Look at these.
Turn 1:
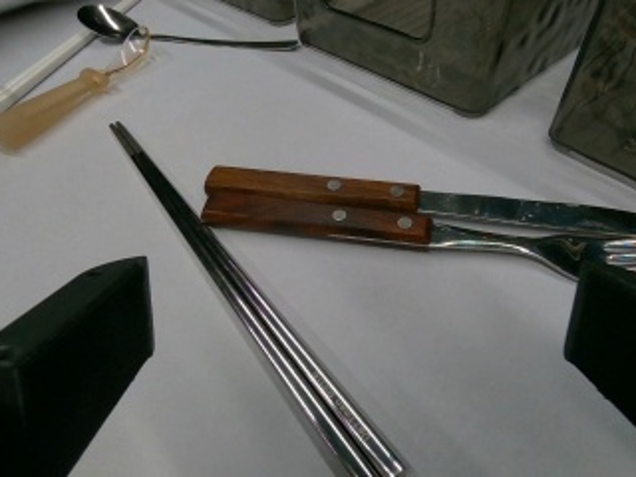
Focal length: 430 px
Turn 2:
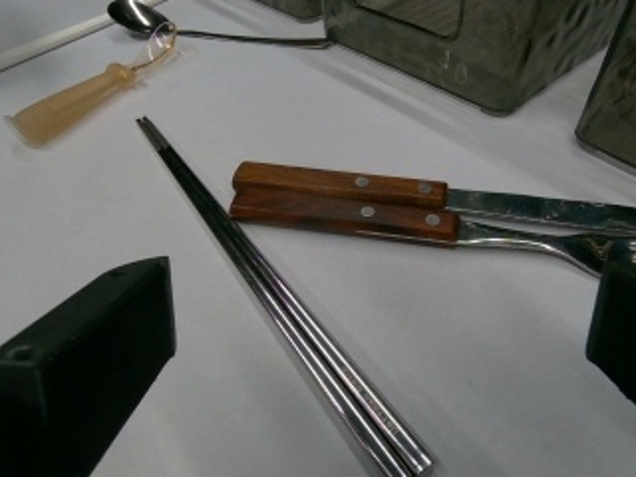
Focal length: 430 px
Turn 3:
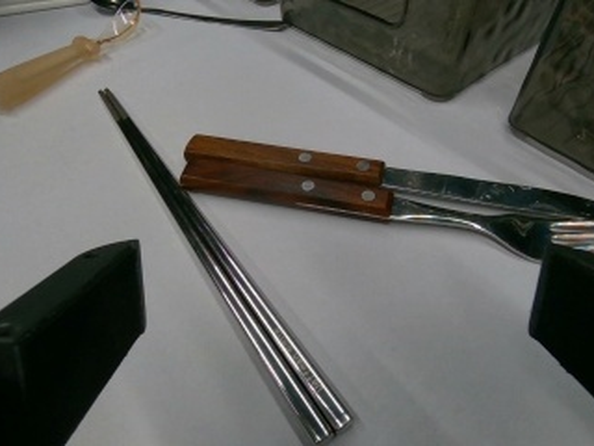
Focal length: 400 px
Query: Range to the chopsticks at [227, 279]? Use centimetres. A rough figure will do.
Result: ~16 cm.
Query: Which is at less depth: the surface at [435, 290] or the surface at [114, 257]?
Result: The surface at [114, 257].
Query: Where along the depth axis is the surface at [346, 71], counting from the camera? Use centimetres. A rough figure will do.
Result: ~25 cm.
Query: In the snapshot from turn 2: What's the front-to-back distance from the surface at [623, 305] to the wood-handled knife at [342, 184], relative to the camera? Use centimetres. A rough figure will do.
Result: ~11 cm.
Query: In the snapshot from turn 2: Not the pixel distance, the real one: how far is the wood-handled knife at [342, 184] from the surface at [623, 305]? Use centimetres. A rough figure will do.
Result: ~12 cm.
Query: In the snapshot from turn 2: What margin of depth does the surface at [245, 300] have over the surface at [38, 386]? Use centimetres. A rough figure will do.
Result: ~11 cm.
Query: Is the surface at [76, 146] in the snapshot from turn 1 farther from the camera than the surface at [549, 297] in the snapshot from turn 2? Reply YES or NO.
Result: YES.
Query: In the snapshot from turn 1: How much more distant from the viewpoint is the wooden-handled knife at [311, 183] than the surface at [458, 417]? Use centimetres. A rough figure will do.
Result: ~6 cm.
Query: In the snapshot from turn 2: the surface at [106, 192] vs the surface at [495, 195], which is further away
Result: The surface at [106, 192].
